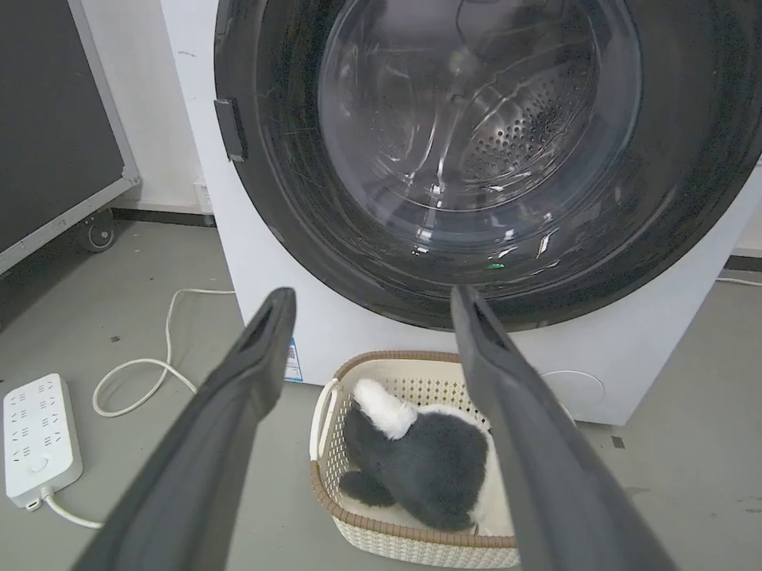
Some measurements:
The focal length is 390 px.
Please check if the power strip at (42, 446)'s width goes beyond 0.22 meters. No
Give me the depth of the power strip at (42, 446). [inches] 23.1 inches from the camera.
